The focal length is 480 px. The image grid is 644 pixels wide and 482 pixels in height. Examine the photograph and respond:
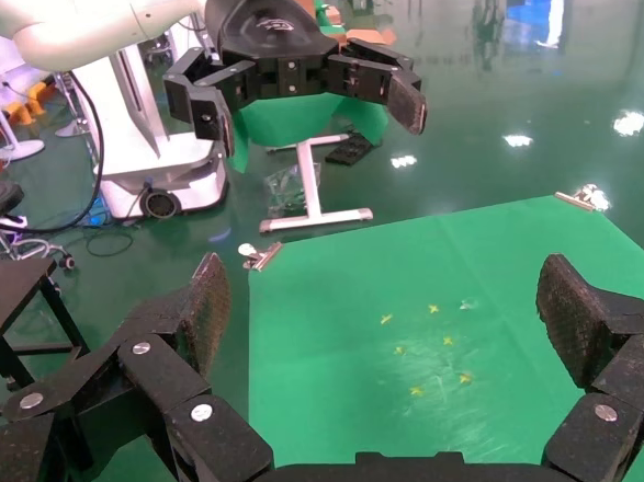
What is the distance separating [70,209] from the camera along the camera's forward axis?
2334mm

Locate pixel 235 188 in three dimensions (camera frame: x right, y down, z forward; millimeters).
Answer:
(-420, -254, 2368)

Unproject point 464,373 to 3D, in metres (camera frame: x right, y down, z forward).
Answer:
(0.166, 0.154, 0.547)

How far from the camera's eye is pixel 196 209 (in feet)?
7.348

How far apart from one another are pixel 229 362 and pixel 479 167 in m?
1.124

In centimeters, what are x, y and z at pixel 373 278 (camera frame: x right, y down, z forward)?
(7.6, 5.6, 70.2)

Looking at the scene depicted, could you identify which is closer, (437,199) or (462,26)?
(437,199)

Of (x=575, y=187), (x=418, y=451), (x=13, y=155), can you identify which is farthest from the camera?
(x=13, y=155)

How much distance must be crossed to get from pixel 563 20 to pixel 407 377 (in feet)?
11.064

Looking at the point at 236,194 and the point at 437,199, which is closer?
the point at 437,199

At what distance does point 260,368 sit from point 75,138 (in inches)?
119.01

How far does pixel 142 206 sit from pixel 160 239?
0.179 m

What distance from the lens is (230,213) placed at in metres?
2.195

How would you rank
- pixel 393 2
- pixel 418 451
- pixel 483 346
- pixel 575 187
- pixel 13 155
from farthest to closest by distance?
1. pixel 393 2
2. pixel 13 155
3. pixel 575 187
4. pixel 483 346
5. pixel 418 451

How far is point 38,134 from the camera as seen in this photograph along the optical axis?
3.206m

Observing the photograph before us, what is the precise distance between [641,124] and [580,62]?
31.54 inches

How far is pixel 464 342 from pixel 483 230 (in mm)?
254

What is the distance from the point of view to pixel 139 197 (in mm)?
2087

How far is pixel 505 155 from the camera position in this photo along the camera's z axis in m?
1.787

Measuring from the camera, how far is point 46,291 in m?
1.241

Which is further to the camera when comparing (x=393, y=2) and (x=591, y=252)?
(x=393, y=2)

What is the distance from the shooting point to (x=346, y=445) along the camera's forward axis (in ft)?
1.603

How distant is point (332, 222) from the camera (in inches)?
64.28
